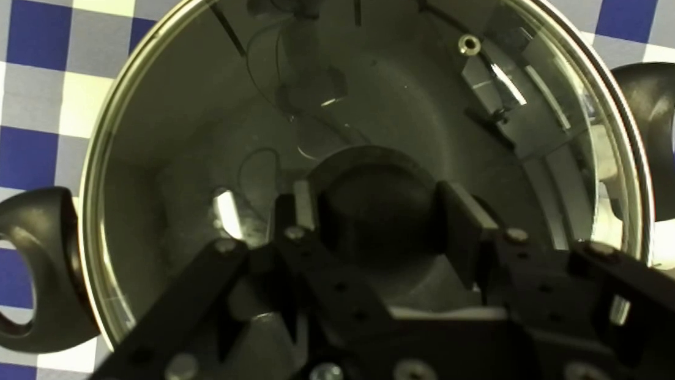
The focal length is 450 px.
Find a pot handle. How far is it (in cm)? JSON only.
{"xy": [37, 282], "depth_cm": 21.9}
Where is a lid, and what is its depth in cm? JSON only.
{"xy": [388, 78], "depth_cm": 21.3}
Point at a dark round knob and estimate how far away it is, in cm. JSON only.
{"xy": [380, 197], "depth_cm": 15.3}
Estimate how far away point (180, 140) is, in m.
0.21
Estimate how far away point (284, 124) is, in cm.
21.8
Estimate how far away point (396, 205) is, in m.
0.15
